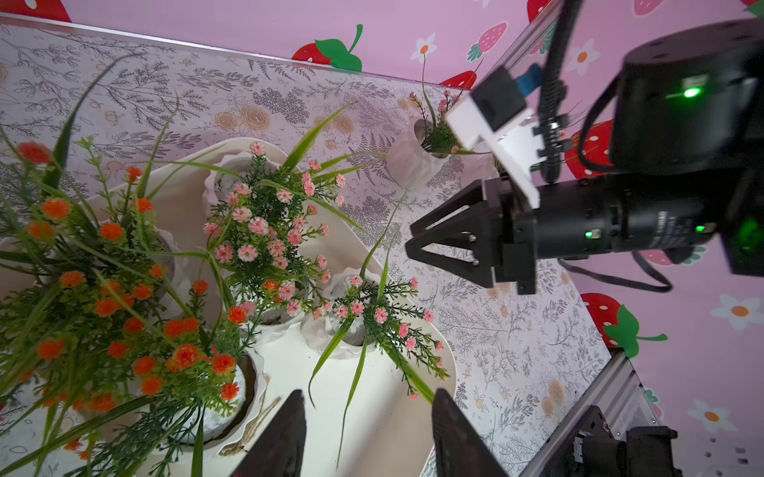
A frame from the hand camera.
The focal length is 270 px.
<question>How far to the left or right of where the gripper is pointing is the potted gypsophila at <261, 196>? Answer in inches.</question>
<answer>Just about 3.4 in to the left.</answer>
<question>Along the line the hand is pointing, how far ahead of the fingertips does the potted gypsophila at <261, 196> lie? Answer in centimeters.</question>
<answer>That'd be 14.0 cm.</answer>
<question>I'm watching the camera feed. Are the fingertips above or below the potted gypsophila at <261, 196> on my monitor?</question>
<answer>In the image, the fingertips are below the potted gypsophila at <261, 196>.</answer>
